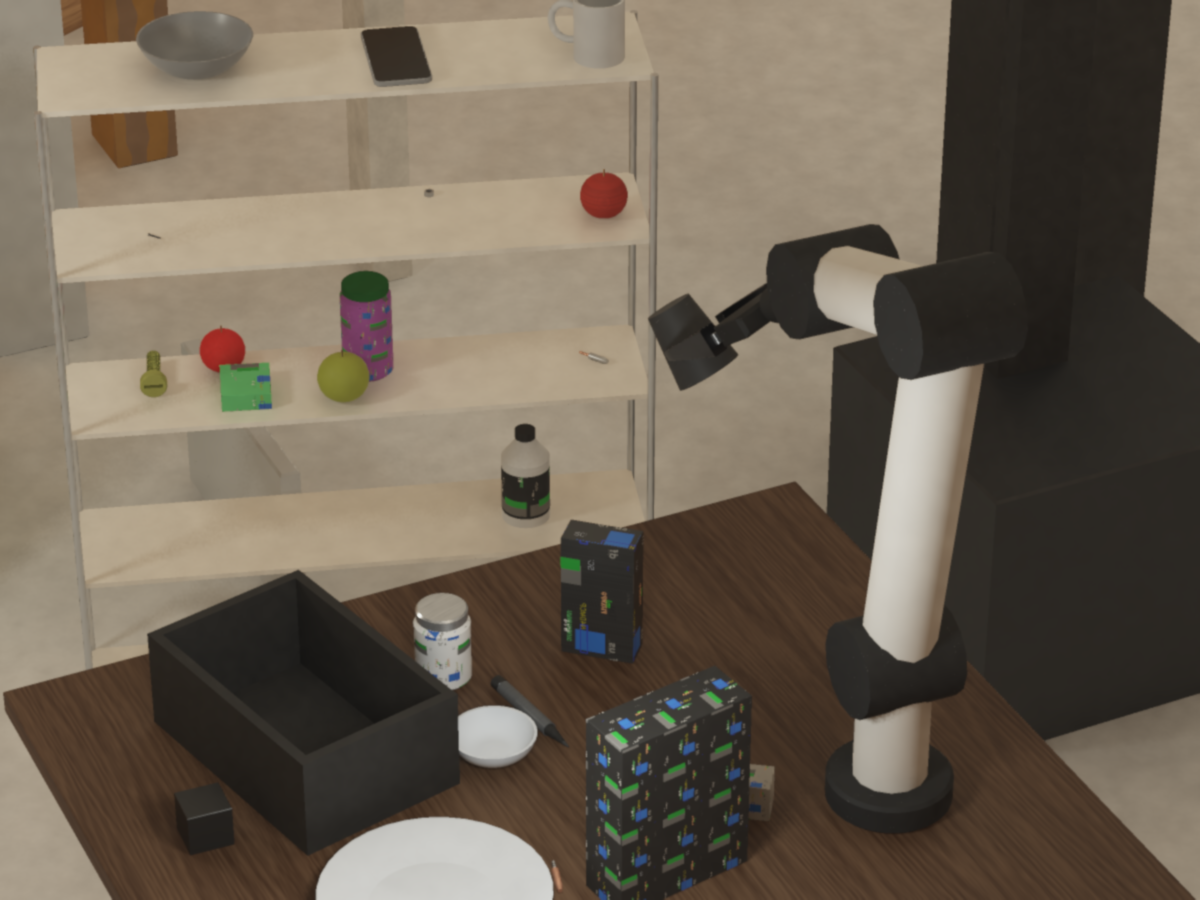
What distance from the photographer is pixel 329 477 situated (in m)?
5.804

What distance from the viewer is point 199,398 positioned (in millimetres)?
5052

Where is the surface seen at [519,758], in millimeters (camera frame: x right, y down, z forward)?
(-87, 335, 3950)

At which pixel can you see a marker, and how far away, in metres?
[526,708], 4.034 metres

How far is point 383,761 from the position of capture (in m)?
3.852

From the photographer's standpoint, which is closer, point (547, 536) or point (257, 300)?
point (547, 536)

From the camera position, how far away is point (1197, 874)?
4.968 m

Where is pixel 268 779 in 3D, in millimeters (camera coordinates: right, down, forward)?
(-351, 349, 3853)

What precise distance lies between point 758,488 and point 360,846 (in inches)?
80.72

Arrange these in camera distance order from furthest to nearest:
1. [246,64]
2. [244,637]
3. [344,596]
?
[344,596], [246,64], [244,637]

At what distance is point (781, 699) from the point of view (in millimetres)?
4074

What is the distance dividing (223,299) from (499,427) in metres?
0.638

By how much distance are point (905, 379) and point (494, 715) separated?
0.738m

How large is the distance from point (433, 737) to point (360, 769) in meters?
0.095

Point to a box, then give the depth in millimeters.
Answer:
(602, 591), 4089 millimeters

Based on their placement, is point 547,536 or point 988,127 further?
point 988,127

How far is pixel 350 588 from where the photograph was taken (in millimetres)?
5543

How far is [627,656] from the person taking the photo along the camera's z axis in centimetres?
412.7

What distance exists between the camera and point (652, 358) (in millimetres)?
5027
